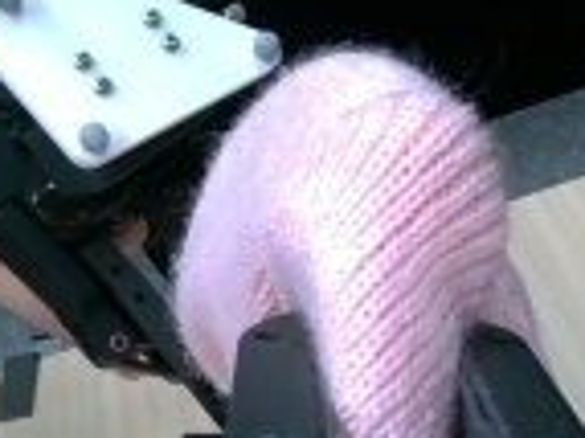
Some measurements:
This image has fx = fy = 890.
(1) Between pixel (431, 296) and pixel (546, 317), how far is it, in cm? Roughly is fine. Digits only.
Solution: 37
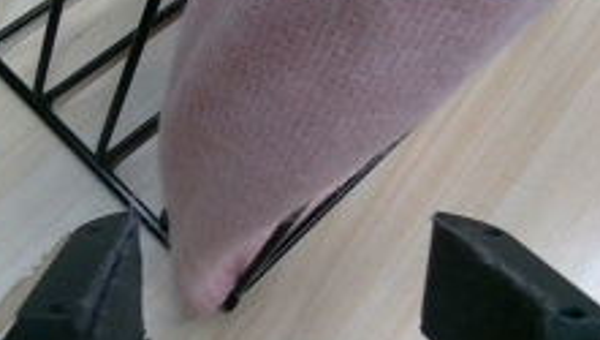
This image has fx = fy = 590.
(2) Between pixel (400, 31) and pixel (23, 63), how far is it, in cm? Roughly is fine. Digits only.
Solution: 17
